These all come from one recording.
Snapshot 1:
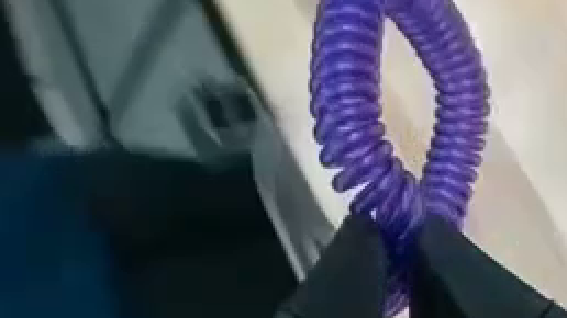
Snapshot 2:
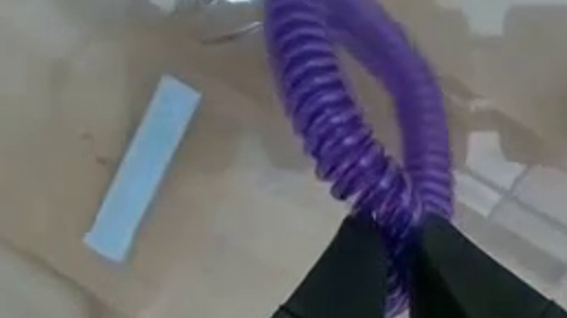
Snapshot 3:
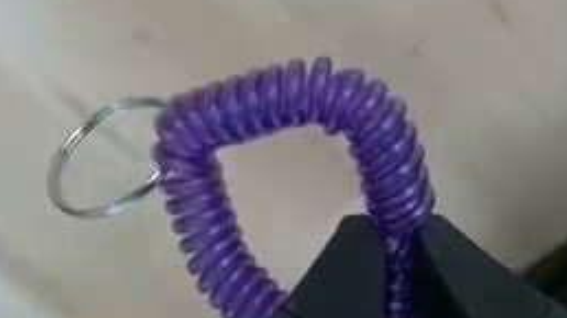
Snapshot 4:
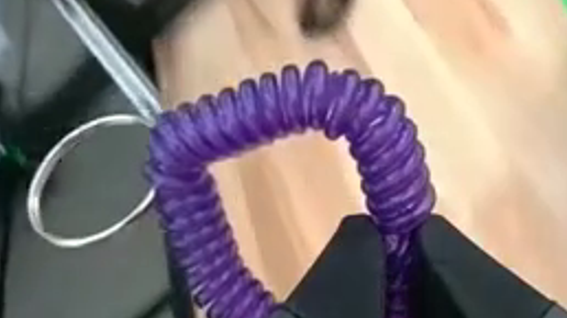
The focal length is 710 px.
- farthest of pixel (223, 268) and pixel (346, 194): pixel (346, 194)
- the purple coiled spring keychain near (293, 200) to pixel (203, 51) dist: 10 inches
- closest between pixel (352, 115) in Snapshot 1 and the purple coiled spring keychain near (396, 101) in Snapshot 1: pixel (352, 115) in Snapshot 1
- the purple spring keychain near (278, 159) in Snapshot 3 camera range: 6 inches
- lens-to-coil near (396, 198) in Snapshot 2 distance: 4 inches
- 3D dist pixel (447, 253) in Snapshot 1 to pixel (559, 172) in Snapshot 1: 10 inches
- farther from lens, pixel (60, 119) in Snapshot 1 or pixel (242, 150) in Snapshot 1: pixel (60, 119) in Snapshot 1
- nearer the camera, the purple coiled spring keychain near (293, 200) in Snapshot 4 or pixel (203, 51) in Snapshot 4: the purple coiled spring keychain near (293, 200) in Snapshot 4
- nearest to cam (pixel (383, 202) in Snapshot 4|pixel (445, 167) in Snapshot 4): pixel (383, 202) in Snapshot 4
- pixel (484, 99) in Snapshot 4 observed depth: 16 inches
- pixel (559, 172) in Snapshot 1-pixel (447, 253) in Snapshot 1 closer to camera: pixel (447, 253) in Snapshot 1
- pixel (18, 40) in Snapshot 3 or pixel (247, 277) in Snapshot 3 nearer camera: pixel (247, 277) in Snapshot 3
